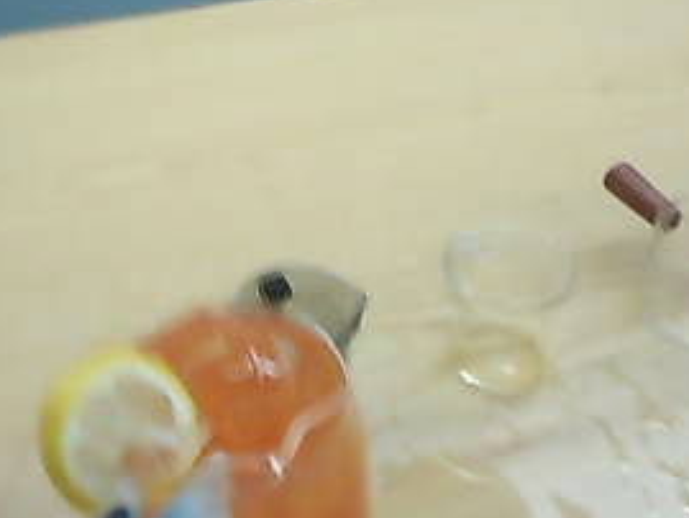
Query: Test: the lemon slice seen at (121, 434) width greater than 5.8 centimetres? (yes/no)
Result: No.
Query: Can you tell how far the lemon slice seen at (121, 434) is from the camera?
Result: Around 293 millimetres.
